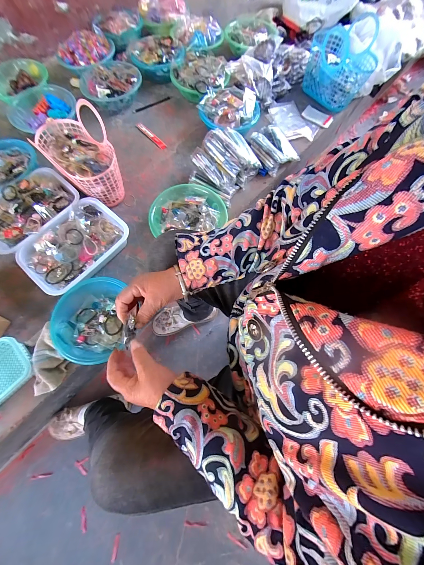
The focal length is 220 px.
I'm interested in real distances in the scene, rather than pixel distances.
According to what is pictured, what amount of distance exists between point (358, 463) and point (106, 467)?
13.83 inches

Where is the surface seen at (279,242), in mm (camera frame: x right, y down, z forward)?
(84, -50, 279)

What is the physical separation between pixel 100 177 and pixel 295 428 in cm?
72.9

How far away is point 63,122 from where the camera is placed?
70.7 cm

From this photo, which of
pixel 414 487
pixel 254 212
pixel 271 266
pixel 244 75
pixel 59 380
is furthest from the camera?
pixel 244 75

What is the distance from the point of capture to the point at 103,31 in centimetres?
105.1

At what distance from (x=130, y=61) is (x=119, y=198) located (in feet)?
2.328

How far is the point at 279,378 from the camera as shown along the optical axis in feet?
0.663

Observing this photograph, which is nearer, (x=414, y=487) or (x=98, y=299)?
(x=414, y=487)

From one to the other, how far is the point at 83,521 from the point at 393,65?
195.8 cm

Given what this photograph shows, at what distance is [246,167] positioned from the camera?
77.4cm

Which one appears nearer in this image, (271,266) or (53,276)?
(271,266)

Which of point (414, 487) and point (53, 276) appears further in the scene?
point (53, 276)

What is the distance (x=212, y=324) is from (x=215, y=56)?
3.719 ft

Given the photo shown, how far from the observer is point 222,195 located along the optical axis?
2.556 feet

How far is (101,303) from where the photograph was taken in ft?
2.150

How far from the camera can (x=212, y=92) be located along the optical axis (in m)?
0.878

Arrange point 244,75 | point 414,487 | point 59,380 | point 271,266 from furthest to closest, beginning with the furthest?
1. point 244,75
2. point 59,380
3. point 271,266
4. point 414,487

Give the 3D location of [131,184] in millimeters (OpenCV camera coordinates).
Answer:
(-293, -360, 822)

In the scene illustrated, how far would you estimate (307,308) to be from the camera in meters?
0.147

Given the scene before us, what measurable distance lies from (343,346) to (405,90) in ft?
6.775

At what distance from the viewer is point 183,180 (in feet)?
2.791

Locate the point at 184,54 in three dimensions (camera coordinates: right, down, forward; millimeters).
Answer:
(-117, -959, 943)
